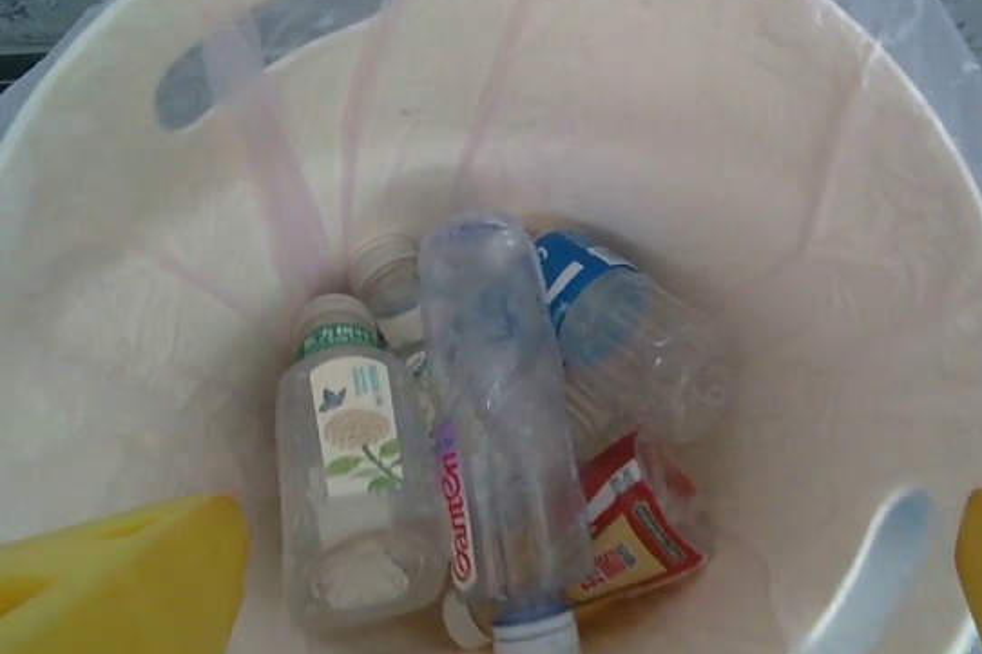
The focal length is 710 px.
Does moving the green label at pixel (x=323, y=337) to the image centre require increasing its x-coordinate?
Yes
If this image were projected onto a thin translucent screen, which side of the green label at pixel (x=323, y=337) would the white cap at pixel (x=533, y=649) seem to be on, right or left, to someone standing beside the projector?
Right
